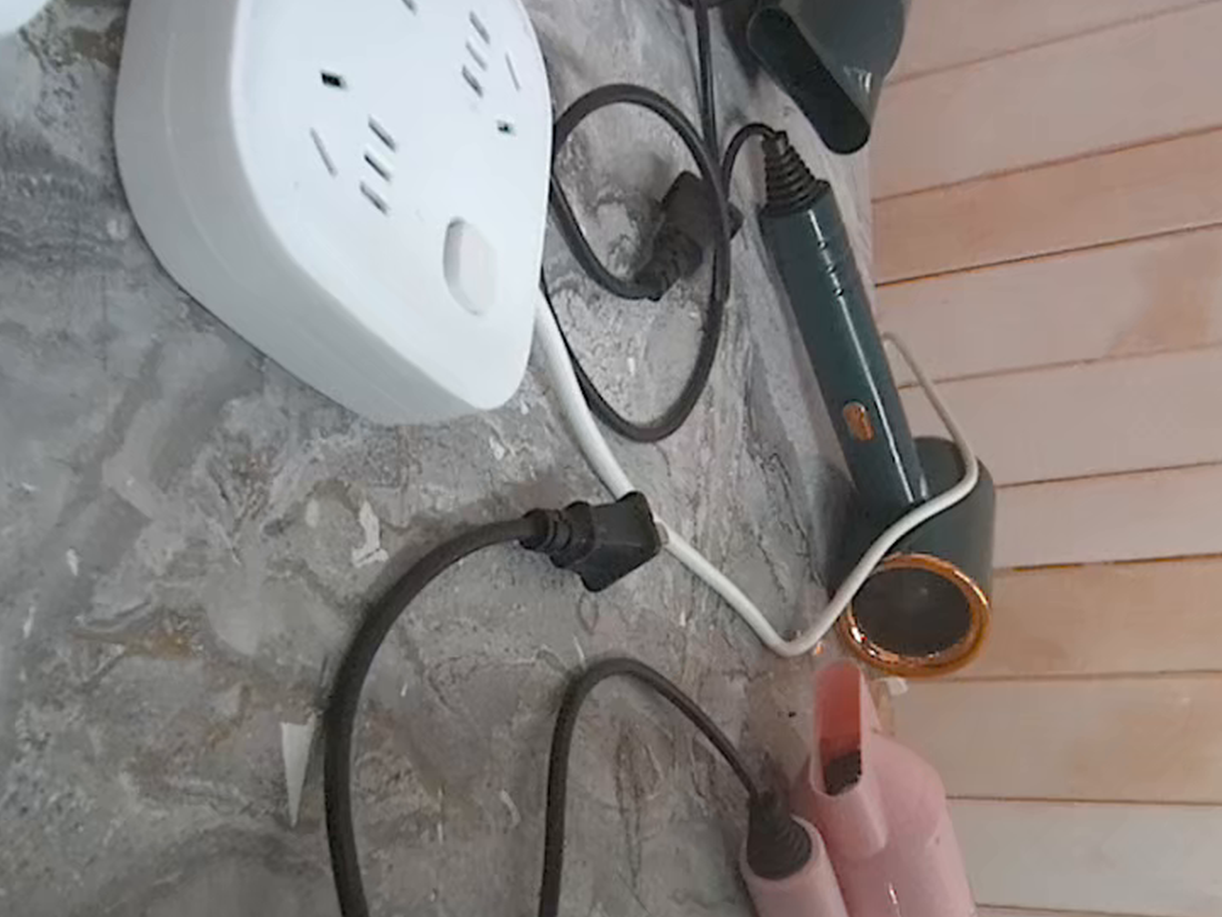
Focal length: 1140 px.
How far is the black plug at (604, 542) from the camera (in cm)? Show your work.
Physical span ≈ 3.6 cm
Edge pixels: (534, 553), (661, 535)
Span in the image = √((661 − 534)² + (553 − 535)²) = 128 px
Distance = focal length × physical span ÷ span in the image = 1140 × 3.6 ÷ 128 = 32.1 cm
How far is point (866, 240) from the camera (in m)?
0.691
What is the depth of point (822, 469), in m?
0.565
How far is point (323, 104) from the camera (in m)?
0.192
